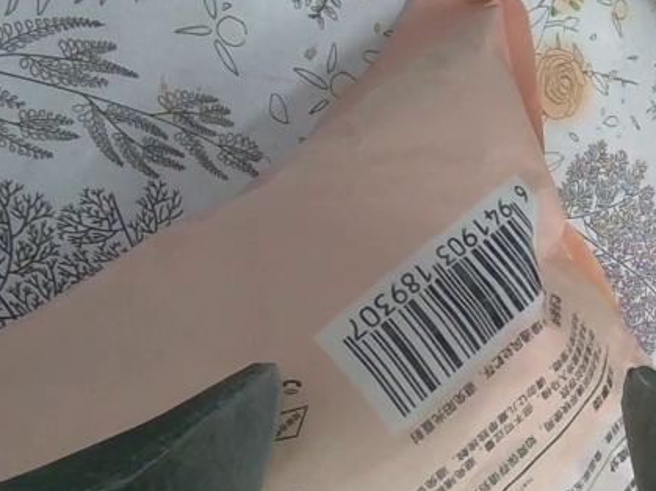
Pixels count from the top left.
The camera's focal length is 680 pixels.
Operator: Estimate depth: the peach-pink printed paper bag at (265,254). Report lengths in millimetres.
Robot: 169 millimetres
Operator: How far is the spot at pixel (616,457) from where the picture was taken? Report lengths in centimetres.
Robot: 19.0 centimetres
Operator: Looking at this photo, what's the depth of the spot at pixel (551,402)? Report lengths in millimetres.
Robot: 175 millimetres
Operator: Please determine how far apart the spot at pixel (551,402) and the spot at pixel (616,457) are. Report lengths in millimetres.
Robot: 38 millimetres
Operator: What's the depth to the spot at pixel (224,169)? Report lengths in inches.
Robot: 8.0 inches
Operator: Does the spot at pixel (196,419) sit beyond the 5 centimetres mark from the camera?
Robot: Yes
